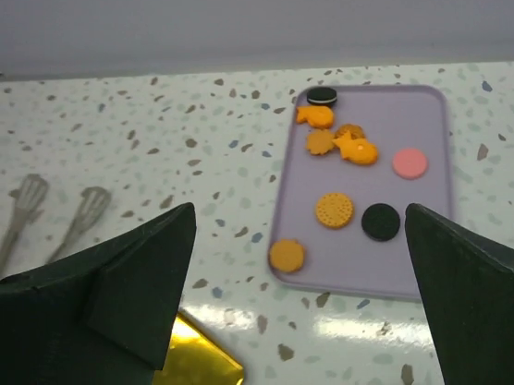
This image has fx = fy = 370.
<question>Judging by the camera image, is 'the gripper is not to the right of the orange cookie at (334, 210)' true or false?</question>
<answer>true</answer>
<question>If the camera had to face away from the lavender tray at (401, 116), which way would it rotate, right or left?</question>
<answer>left</answer>
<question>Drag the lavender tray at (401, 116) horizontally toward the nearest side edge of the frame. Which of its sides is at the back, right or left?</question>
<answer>left</answer>
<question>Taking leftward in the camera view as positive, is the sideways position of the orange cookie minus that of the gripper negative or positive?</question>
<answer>negative</answer>
